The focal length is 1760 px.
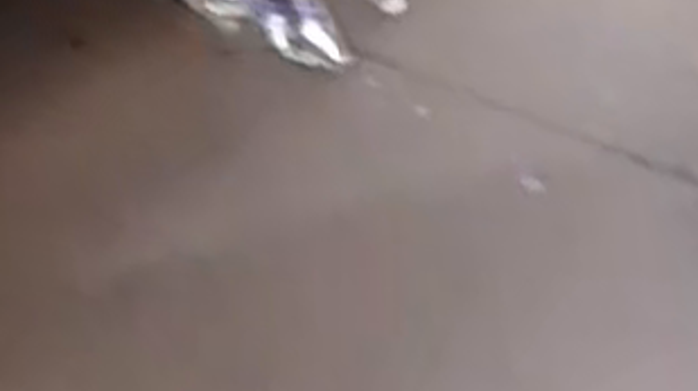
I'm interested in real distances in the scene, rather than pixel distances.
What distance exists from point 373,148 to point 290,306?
0.198 meters

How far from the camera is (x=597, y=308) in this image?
5.354 feet

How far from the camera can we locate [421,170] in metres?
1.758

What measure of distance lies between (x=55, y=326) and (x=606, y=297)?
0.510 m

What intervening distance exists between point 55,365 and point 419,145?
42.8cm

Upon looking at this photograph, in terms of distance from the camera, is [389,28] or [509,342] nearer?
[509,342]

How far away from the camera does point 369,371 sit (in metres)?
1.598

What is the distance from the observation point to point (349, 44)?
184.4cm

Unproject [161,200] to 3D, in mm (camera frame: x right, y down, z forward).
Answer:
(-174, 4, 1636)

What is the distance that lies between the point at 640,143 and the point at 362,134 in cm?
30.5

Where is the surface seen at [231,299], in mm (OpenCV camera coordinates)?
(-106, 93, 1587)

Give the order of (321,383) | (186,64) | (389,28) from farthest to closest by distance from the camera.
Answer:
(389,28) > (186,64) > (321,383)

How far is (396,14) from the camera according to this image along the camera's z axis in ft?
6.238

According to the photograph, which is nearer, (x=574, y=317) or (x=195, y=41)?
(x=574, y=317)

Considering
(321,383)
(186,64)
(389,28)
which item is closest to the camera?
(321,383)

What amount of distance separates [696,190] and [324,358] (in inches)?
15.38

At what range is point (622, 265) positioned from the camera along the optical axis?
1651mm

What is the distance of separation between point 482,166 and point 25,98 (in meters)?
0.456

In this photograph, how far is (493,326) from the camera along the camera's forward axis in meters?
1.641

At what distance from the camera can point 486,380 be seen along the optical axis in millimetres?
1578

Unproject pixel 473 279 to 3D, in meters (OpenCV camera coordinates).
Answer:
(0.119, 0.080, 1.681)

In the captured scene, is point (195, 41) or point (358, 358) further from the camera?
point (195, 41)

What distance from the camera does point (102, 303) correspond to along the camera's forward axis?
162.1 centimetres
